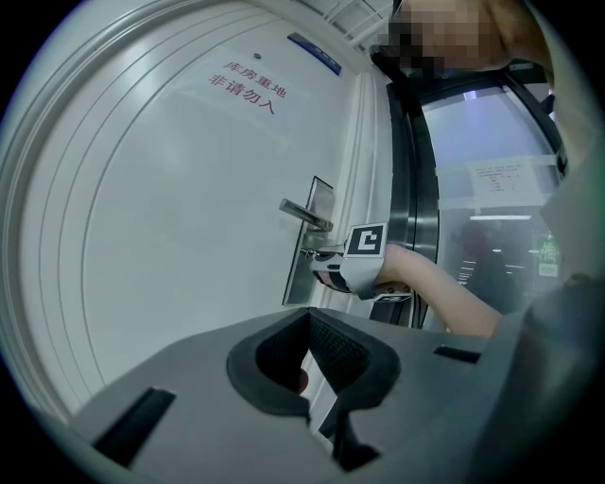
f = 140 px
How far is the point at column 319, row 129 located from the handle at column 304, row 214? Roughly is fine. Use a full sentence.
The vector from the point at column 319, row 129 to the handle at column 304, row 214 has a length of 30 centimetres.
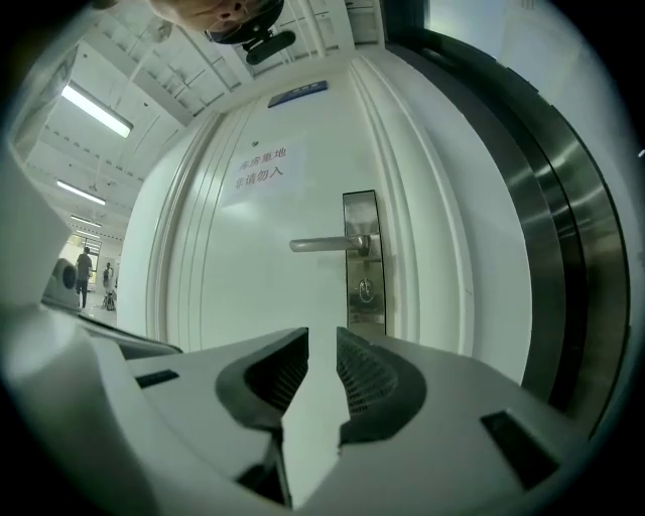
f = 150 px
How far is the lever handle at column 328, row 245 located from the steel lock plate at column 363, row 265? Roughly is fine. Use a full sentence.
The vector from the lever handle at column 328, row 245 to the steel lock plate at column 363, row 265 has a length of 8 centimetres.
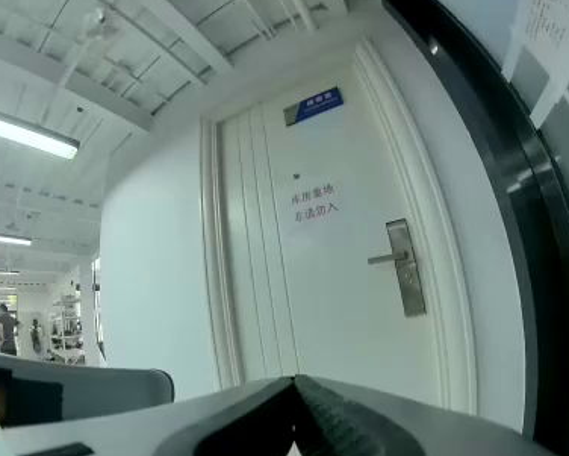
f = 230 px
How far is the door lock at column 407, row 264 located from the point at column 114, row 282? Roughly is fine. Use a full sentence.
The vector from the door lock at column 407, row 264 to the point at column 114, row 282 has a length of 209 centimetres.
